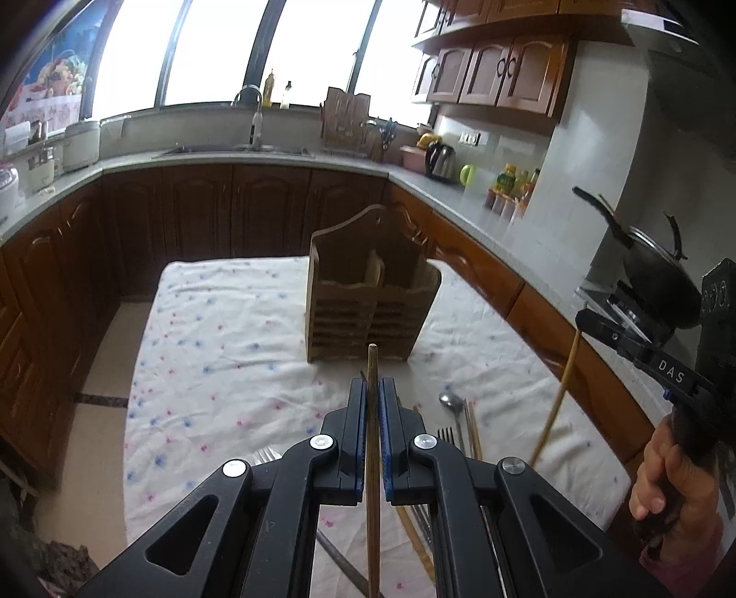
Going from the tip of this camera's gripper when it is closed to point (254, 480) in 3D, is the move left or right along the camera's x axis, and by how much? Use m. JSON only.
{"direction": "left", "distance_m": 0.029}

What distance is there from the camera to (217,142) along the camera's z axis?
1321 mm

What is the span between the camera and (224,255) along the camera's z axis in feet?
3.928

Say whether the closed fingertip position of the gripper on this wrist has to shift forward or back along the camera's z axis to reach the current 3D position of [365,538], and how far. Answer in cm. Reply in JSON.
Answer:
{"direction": "forward", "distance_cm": 6.3}

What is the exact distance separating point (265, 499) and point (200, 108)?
1869 millimetres

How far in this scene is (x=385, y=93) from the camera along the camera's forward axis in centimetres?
143.7

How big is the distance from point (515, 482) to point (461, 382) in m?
0.342

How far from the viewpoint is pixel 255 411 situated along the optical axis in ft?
0.940

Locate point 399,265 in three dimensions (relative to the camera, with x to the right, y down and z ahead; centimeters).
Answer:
(4.0, -5.2, 34.9)

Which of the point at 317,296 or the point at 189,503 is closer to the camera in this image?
the point at 189,503

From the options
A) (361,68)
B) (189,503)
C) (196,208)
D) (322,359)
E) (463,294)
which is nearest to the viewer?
(189,503)

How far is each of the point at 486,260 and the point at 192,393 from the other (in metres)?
0.759

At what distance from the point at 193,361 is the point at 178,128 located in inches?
65.34

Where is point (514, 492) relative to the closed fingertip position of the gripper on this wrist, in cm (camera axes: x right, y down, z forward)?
(3.6, 0.9, -7.7)

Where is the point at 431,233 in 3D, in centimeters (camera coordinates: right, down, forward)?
(24.6, -28.1, 106.3)

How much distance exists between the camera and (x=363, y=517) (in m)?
0.212

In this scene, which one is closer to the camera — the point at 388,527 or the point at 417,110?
the point at 388,527

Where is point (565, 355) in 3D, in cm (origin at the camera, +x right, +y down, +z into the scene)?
(39.1, 9.2, 47.5)

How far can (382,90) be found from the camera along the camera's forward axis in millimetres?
1426

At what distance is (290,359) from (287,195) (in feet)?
3.136

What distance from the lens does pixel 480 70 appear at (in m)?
1.053

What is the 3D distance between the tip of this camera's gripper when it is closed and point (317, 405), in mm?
203

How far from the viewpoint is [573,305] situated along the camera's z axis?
18.28 inches

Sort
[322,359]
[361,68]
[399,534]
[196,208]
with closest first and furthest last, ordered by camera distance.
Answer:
[399,534]
[322,359]
[196,208]
[361,68]

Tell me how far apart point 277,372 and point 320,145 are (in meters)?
1.537

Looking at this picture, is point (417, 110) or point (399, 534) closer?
point (399, 534)

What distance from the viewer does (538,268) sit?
60.3 cm
